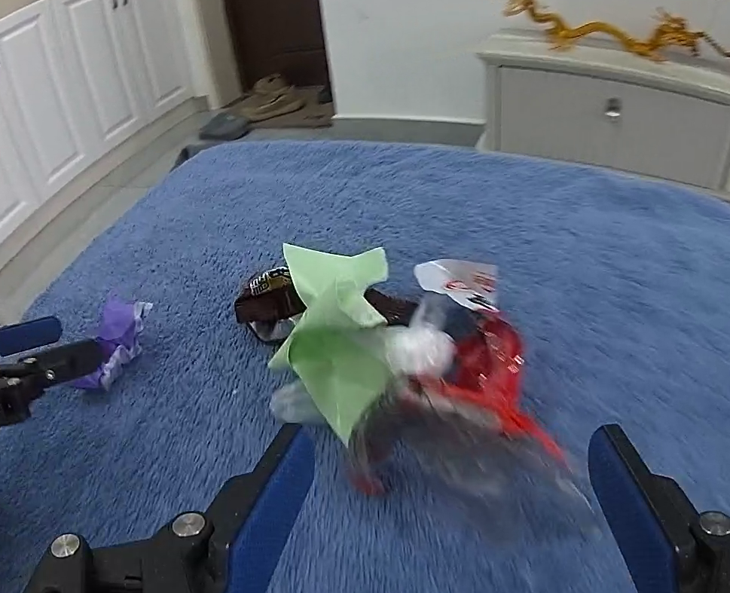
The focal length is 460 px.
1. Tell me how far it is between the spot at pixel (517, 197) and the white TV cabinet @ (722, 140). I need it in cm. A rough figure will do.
88 centimetres
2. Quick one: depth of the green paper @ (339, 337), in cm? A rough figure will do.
20 centimetres
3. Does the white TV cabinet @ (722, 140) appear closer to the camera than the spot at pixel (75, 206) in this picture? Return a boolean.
true
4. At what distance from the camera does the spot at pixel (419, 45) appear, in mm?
1266 millimetres
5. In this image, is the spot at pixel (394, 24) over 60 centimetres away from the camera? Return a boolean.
true
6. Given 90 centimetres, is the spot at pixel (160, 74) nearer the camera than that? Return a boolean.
false
